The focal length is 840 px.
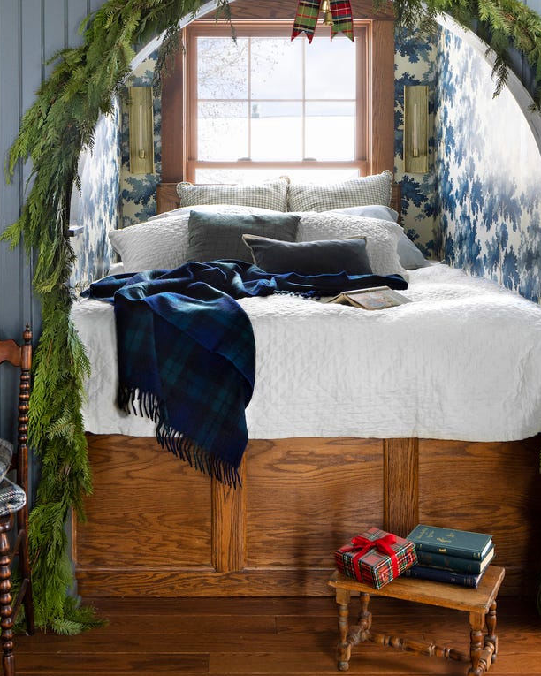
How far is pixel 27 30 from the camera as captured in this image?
2.75 meters

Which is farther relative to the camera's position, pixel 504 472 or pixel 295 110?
pixel 295 110

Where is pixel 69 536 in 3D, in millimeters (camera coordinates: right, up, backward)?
(-661, -651, -2850)

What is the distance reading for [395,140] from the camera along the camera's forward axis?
15.8ft

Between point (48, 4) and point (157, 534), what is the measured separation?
1.81 m

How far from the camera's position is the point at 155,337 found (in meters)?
2.75

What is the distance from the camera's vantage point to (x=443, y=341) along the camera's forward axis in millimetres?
2733

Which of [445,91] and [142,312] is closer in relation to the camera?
[142,312]

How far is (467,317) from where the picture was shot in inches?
109

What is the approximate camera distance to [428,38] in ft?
9.02

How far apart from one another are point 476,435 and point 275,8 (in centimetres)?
290

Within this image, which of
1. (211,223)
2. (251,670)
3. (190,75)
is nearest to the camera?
(251,670)

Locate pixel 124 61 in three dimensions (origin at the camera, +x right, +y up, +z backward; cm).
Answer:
(-46, 88, -262)

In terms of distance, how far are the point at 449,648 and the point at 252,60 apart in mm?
3513

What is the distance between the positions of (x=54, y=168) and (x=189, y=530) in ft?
4.23

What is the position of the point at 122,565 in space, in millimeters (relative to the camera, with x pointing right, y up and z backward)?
(-501, -770, -2937)

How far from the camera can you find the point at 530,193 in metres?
3.20

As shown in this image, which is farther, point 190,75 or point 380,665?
point 190,75

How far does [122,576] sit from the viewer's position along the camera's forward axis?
116 inches

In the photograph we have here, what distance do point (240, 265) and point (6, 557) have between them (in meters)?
1.58

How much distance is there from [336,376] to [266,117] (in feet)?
8.48

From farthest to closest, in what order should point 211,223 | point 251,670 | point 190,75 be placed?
point 190,75, point 211,223, point 251,670

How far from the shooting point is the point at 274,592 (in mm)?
2944
